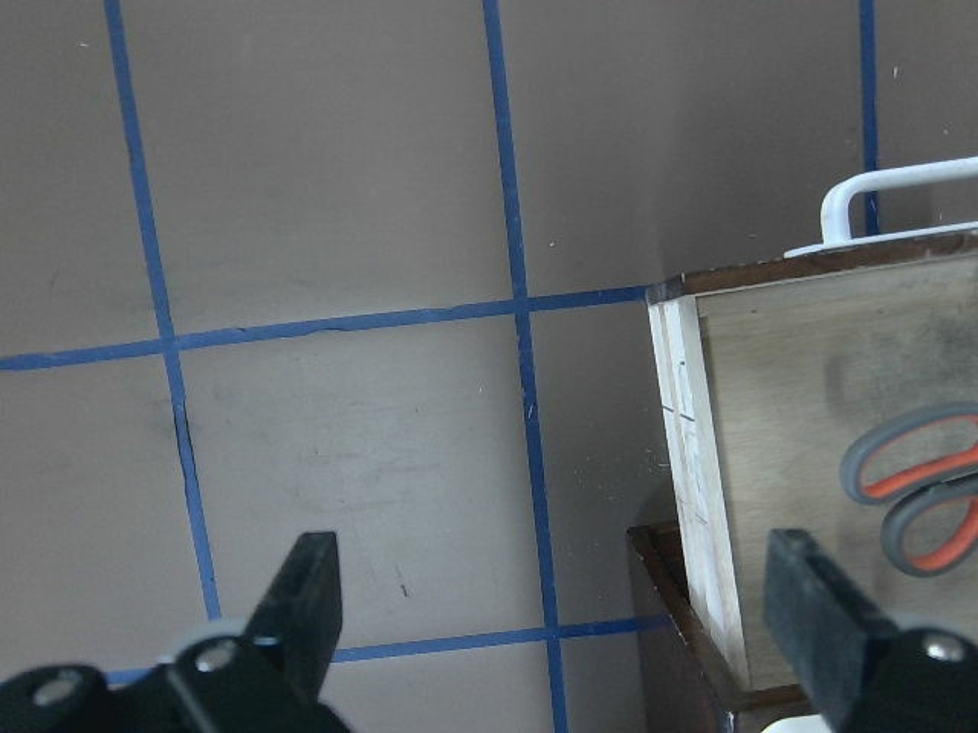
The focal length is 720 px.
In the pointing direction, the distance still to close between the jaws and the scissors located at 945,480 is 21 centimetres.
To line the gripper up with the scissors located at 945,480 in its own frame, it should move 22 centimetres to the right and 7 centimetres down.
